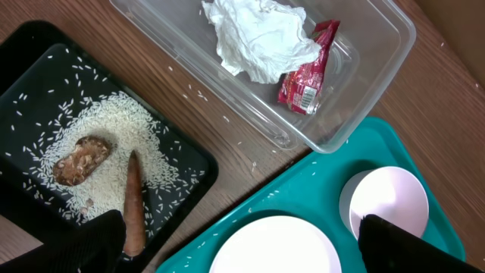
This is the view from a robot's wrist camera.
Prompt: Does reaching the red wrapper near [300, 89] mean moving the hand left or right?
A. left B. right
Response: B.

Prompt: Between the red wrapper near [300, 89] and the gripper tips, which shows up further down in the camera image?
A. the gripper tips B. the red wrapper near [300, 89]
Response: A.

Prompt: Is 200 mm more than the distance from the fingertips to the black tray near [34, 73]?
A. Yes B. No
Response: B.

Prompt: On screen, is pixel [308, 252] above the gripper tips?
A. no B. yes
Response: A.

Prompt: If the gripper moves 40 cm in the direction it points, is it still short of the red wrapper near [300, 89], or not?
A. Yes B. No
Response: B.

